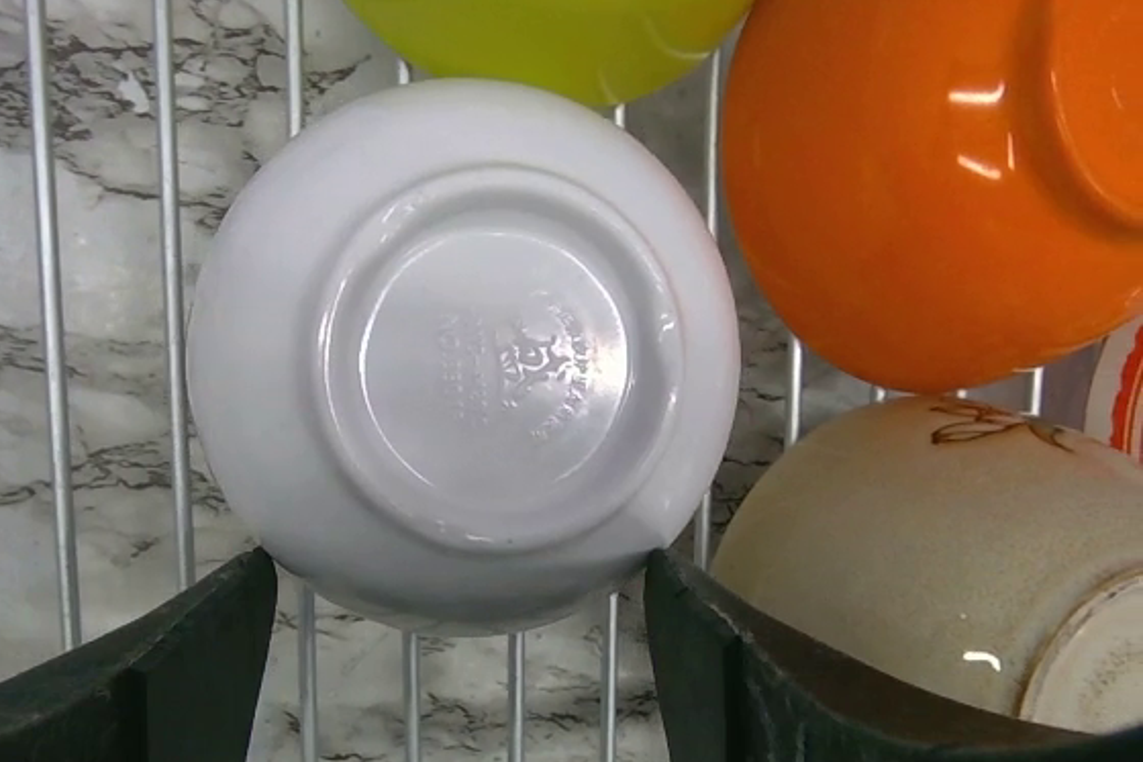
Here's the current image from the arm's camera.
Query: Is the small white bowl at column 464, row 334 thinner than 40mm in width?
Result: no
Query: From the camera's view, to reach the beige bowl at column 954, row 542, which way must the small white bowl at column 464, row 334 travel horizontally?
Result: right
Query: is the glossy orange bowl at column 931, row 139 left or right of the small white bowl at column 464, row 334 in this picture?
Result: right
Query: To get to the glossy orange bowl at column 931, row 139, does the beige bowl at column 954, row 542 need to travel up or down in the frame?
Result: up
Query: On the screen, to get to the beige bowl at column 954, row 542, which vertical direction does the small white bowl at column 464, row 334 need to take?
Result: down
